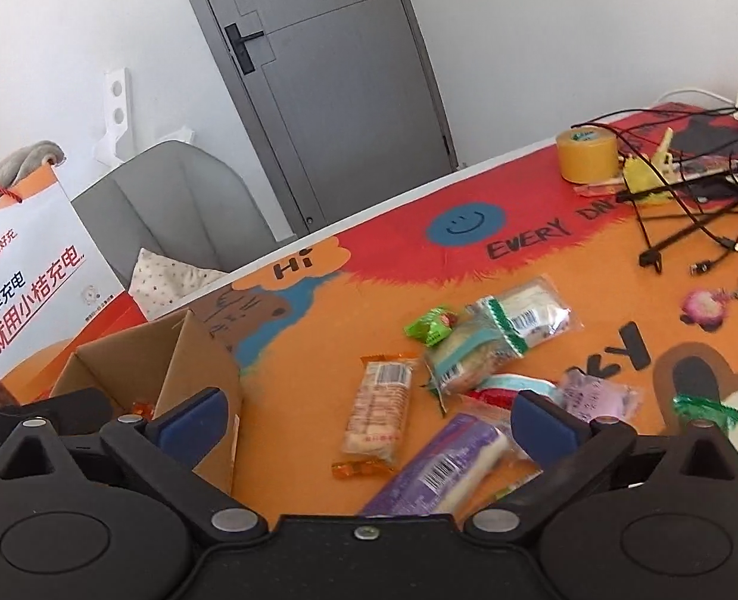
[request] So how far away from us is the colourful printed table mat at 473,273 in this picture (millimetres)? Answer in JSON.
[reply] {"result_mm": 429}
